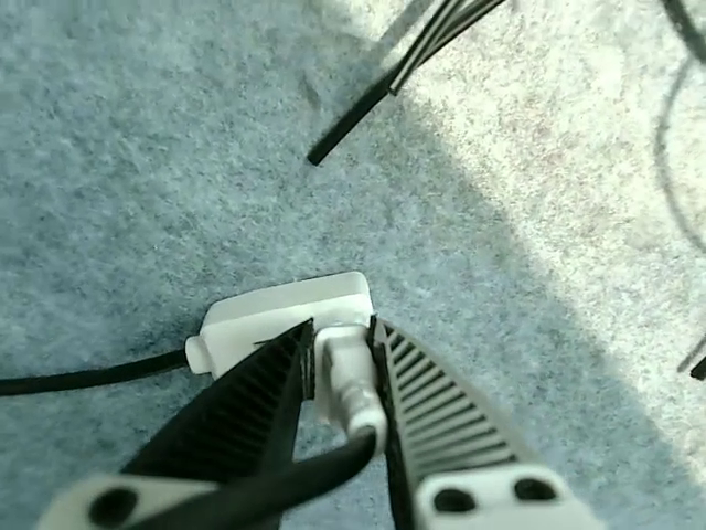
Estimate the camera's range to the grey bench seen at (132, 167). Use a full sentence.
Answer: The camera sees the grey bench seen at (132, 167) at a depth of 13.9 cm.
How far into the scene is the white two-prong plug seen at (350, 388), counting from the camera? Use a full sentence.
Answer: The z-distance from the camera to the white two-prong plug seen at (350, 388) is 11.1 cm.
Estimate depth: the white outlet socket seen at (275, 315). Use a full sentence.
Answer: From where the picture was taken, the white outlet socket seen at (275, 315) is about 14.1 cm away.
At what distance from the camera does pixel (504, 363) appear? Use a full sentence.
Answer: The camera sees pixel (504, 363) at a depth of 18.6 cm.
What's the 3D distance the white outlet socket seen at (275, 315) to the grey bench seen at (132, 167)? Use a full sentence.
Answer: In the real scene, the white outlet socket seen at (275, 315) and the grey bench seen at (132, 167) are separated by 5.7 cm, point to point.
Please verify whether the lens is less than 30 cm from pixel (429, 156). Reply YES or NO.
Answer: YES
